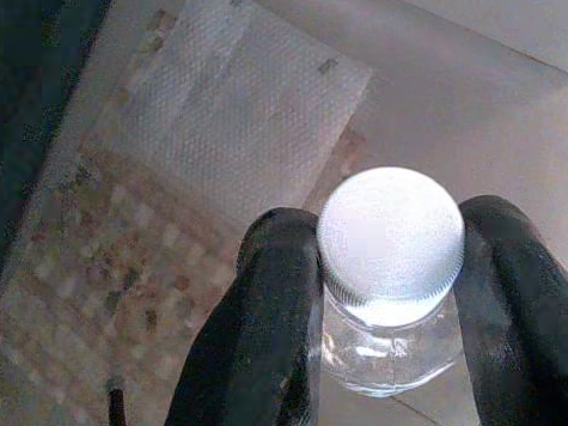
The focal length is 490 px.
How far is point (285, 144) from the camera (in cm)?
70.1
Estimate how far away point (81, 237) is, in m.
0.787
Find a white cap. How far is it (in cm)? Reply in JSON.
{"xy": [391, 226], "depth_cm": 9.0}
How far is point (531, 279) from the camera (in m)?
0.068
